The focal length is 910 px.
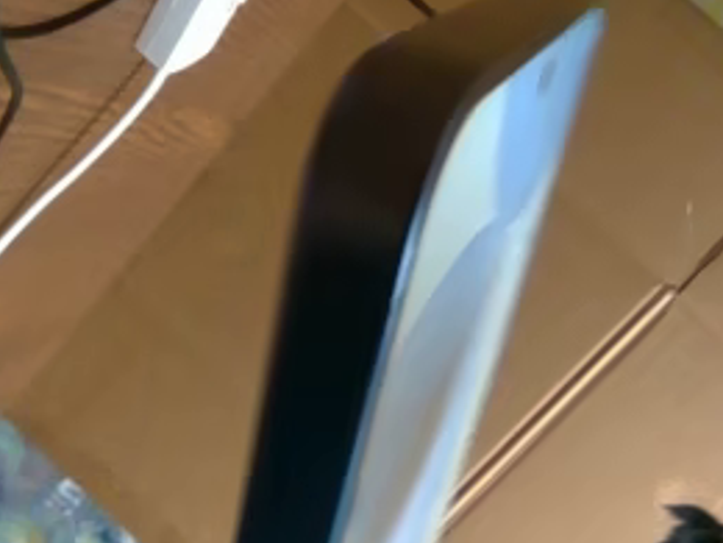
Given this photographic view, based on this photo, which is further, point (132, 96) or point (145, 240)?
point (145, 240)

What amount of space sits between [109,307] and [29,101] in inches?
22.32

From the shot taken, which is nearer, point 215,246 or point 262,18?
point 262,18

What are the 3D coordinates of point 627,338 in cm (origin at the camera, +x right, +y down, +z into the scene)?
(26.9, 6.8, 94.1)

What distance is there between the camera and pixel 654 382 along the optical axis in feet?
3.106

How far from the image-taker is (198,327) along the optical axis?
980 millimetres

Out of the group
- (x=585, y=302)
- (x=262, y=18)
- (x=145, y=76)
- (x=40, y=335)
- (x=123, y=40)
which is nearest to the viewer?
(x=123, y=40)

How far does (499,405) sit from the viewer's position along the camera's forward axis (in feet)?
3.156

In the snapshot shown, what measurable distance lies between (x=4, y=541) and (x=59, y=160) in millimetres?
693

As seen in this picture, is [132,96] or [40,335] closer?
[132,96]

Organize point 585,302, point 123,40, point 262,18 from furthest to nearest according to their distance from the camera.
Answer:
point 585,302
point 262,18
point 123,40

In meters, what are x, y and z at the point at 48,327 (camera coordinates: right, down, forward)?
(-0.309, 0.055, 0.872)

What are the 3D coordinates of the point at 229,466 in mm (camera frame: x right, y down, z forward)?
(-148, 217, 1001)

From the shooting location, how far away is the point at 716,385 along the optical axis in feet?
3.094

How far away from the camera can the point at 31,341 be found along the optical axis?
2.796ft

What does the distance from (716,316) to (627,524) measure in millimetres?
239

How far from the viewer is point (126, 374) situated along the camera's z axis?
995 millimetres

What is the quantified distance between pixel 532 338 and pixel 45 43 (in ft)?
2.126

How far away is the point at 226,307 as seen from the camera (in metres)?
0.975

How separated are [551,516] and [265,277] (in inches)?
15.65

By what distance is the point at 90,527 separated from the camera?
3.453 feet

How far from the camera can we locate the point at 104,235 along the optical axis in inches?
31.08

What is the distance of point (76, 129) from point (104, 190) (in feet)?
0.513
